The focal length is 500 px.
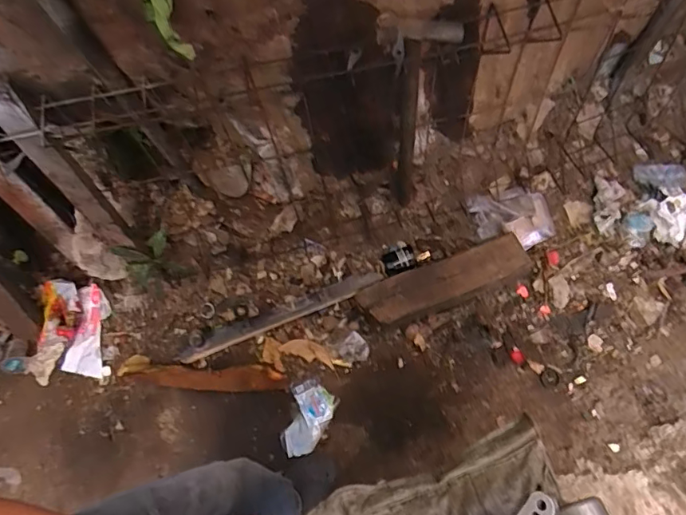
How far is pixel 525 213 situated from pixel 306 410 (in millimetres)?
747

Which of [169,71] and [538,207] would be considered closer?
[169,71]

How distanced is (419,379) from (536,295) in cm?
38.4

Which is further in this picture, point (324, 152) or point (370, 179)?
point (370, 179)

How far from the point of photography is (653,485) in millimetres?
1137

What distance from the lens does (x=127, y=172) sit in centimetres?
127.5

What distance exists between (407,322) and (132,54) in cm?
87.1

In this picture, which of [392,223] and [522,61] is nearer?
[522,61]

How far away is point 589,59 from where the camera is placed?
107.3cm

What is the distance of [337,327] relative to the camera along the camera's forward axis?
51.45 inches

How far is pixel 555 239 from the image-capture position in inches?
52.96

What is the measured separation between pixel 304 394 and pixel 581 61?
0.99m

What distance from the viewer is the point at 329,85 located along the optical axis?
0.91 metres

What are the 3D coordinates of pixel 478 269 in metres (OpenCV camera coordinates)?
(0.341, 0.030, 1.253)

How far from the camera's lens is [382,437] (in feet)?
3.96

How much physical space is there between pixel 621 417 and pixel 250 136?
1093 millimetres

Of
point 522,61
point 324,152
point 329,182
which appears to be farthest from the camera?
point 329,182

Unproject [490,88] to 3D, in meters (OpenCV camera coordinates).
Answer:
(0.312, -0.359, 1.056)

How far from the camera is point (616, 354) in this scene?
1.25 m

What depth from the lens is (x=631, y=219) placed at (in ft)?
4.36

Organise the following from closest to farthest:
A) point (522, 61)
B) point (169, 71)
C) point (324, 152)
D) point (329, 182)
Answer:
point (169, 71), point (522, 61), point (324, 152), point (329, 182)

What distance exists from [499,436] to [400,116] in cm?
62.7

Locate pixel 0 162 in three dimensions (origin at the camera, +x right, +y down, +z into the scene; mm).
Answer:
(-666, -185, 966)
